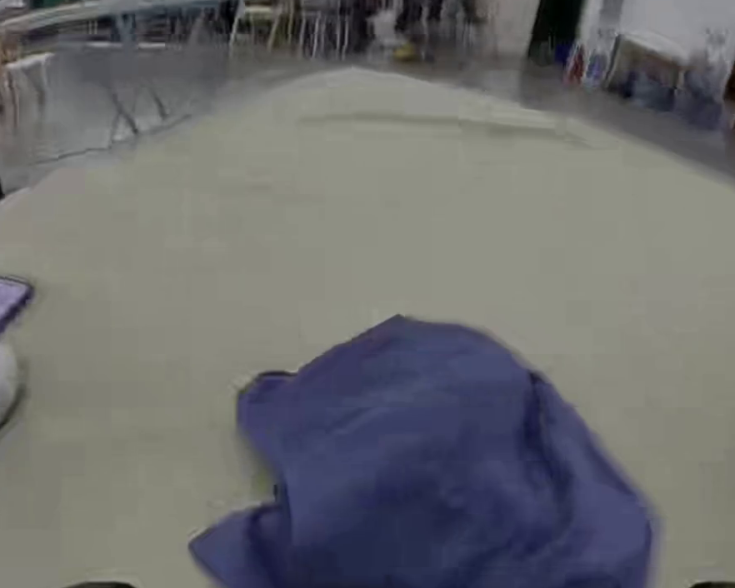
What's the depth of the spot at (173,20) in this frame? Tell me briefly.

The spot at (173,20) is at a depth of 203.0 inches.

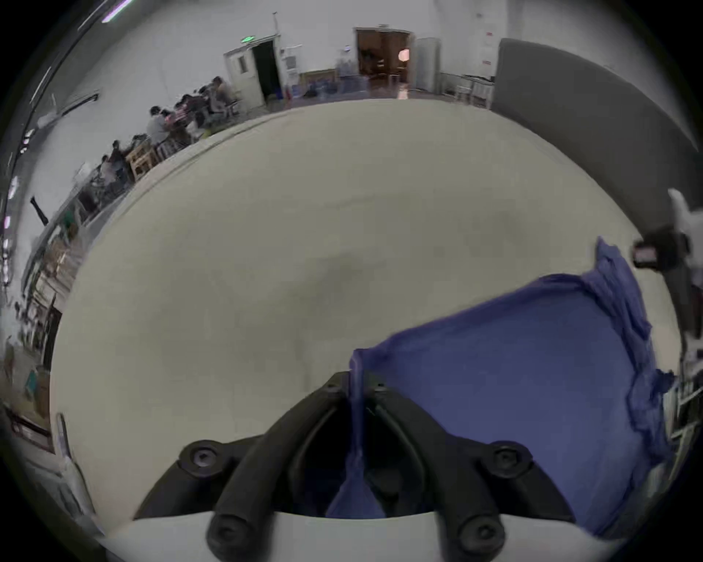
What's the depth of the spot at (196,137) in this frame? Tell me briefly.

The spot at (196,137) is at a depth of 103.7 inches.

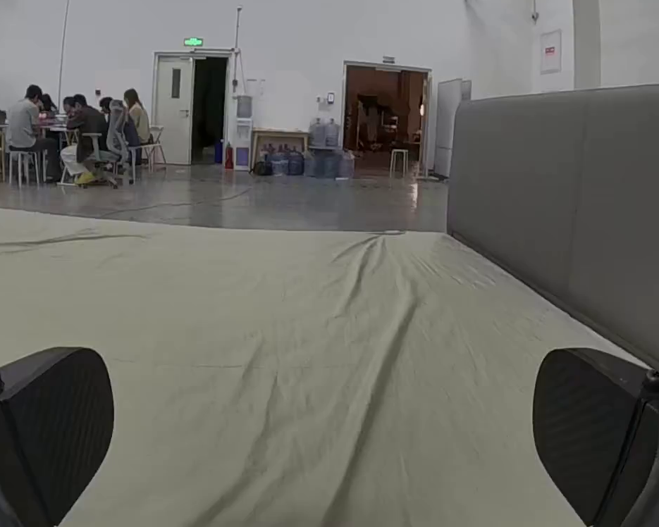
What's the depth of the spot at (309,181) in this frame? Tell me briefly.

The spot at (309,181) is at a depth of 243.2 inches.

